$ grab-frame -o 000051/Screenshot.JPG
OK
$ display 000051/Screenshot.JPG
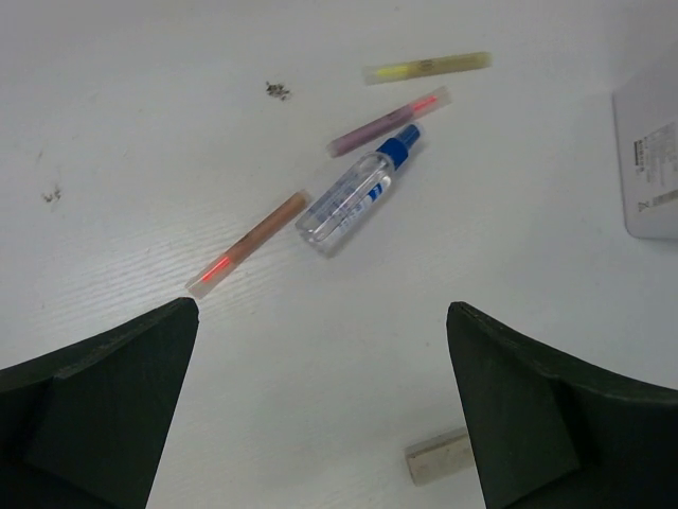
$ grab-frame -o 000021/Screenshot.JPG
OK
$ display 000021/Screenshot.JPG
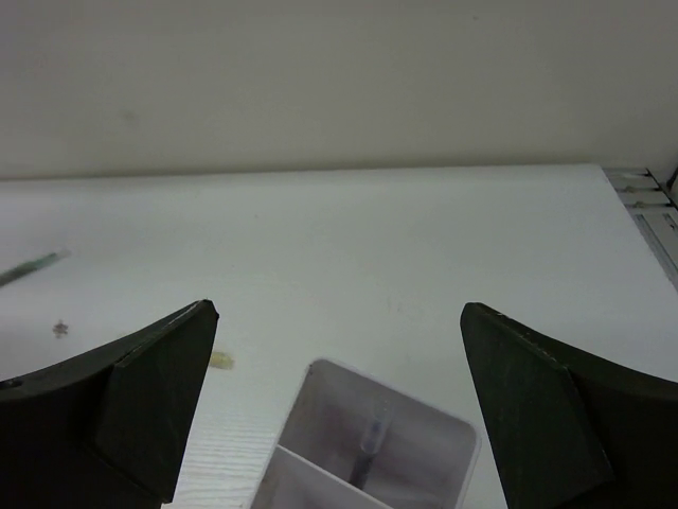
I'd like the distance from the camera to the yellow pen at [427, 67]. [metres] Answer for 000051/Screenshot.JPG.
0.361 meters

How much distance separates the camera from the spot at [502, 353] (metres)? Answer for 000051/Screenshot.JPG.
0.099 meters

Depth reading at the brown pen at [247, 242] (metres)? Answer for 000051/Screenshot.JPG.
0.320 meters

